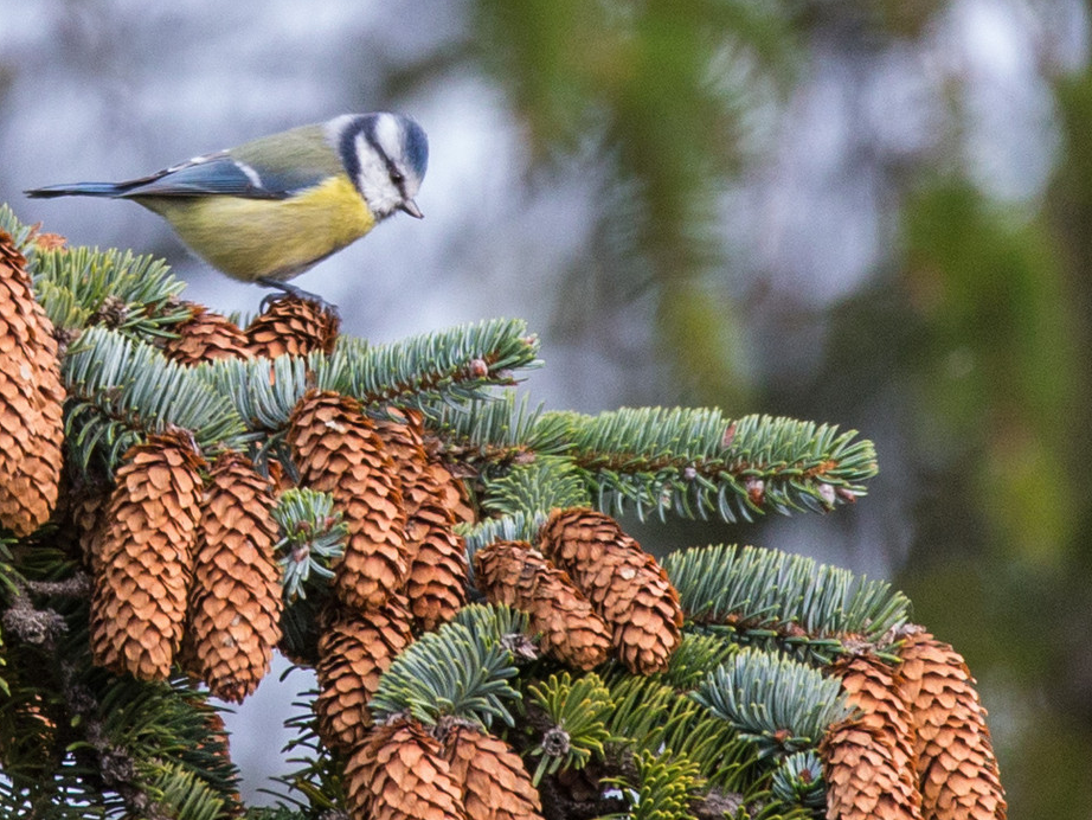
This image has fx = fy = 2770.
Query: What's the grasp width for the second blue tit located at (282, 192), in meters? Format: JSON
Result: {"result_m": 0.042}
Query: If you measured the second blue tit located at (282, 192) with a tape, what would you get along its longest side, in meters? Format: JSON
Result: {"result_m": 0.110}
